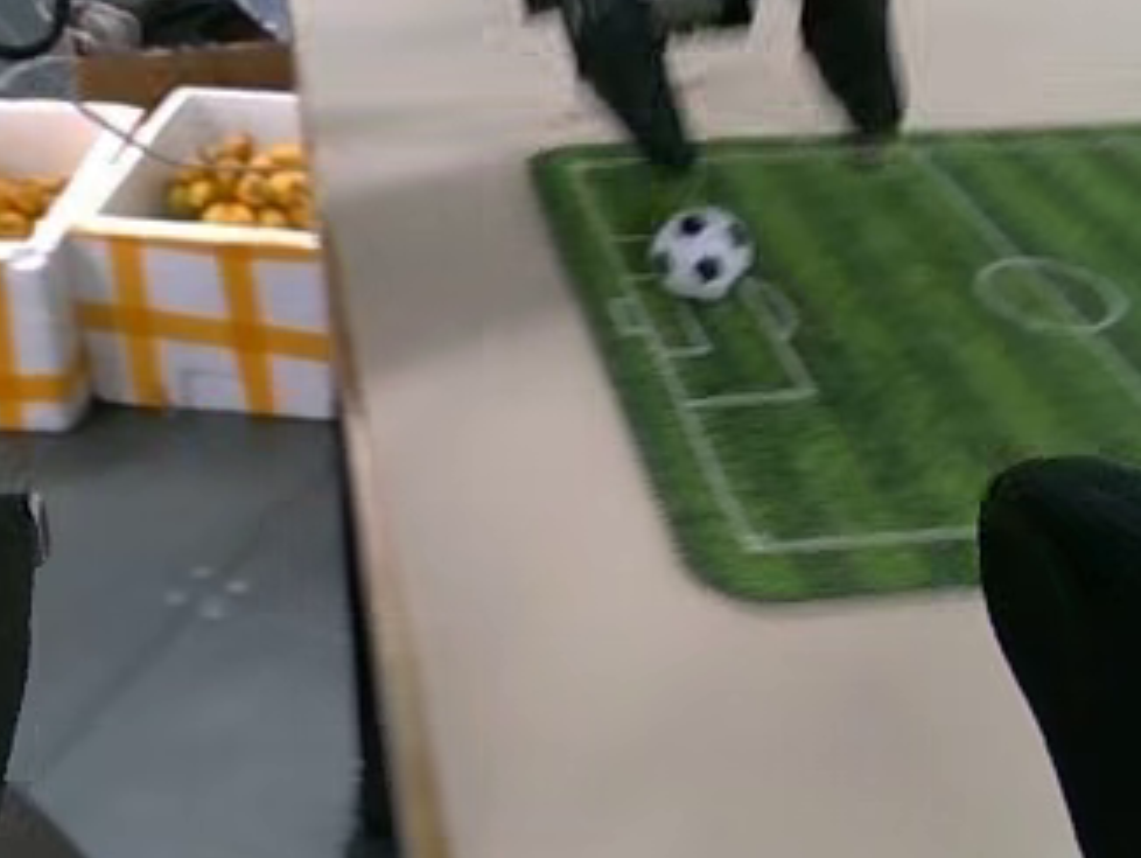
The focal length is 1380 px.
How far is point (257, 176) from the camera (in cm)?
160.9
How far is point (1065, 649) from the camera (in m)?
0.089
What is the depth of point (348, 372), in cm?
30.9
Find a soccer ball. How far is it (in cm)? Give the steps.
Location: (705, 250)
Edge pixels: (666, 288), (736, 219)
Size in pixels = sqrt((736 - 666)**2 + (288 - 219)**2) = 98 px
Physical size ~ 2.3 cm
Depth = focal length * physical size / size in pixels = 1380 * 2.3 / 98 = 32.4 cm
